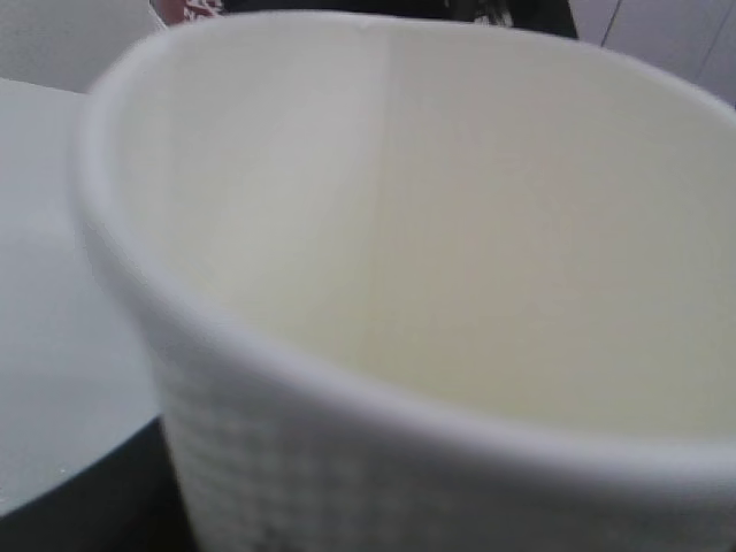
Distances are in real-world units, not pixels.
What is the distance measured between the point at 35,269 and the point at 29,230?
4.0 centimetres

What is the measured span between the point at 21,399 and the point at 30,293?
0.073 metres

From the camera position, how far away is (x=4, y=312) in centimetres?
27.6

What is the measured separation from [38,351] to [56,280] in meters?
0.055

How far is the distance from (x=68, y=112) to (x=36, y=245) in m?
0.202

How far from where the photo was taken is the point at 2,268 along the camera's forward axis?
302 millimetres

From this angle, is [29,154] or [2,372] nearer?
[2,372]

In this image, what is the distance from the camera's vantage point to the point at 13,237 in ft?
1.065

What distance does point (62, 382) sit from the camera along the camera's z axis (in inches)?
9.86

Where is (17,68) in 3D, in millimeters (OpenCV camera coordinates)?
(-397, -214, 647)

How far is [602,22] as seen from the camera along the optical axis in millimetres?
1122

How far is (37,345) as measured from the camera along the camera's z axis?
0.264 meters

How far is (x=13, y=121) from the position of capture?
1.441ft

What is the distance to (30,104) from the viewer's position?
1.548 ft

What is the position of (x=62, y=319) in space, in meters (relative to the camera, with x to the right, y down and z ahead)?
(-0.151, 0.031, 0.282)

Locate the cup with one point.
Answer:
(436, 229)
